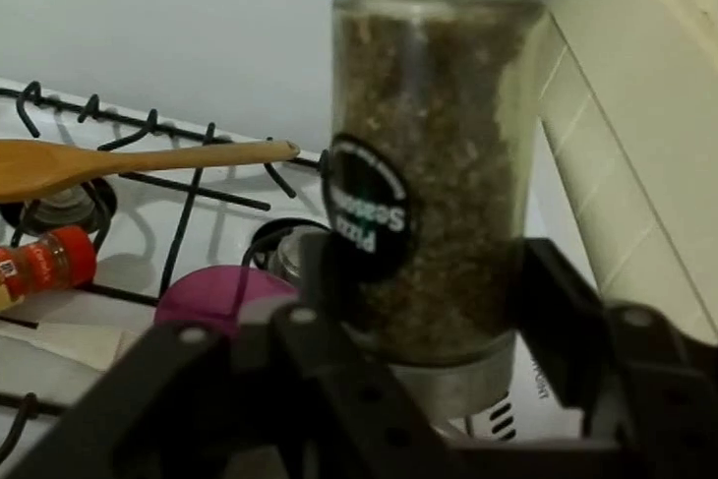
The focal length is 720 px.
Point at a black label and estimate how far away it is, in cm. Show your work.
Pixel: (367, 190)
Opposite edges: (351, 137), (386, 276)
Size in the image = sqrt((386 - 351)^2 + (276 - 137)^2) = 143 px
Actual size ≈ 2.9 cm
Distance from the camera = focal length * actual size / size in the image = 720 * 2.9 / 143 = 14.6 cm
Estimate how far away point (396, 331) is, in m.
0.148
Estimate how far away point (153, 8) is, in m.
0.707
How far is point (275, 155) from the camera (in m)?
0.674
